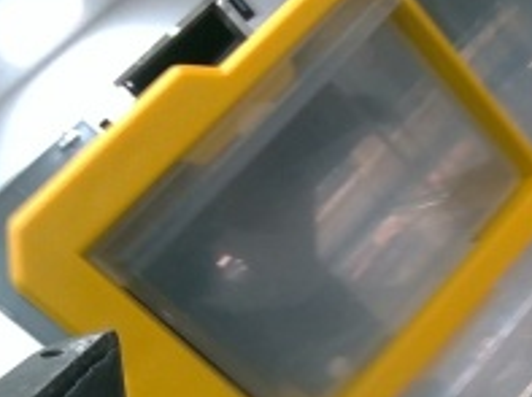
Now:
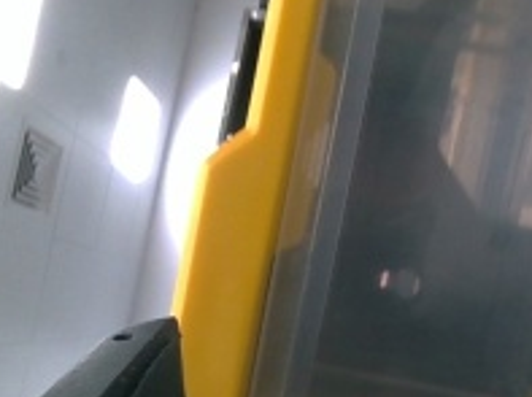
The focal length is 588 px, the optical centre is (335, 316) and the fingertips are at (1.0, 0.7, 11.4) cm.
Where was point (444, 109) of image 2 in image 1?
[330, 173]
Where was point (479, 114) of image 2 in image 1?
[363, 194]
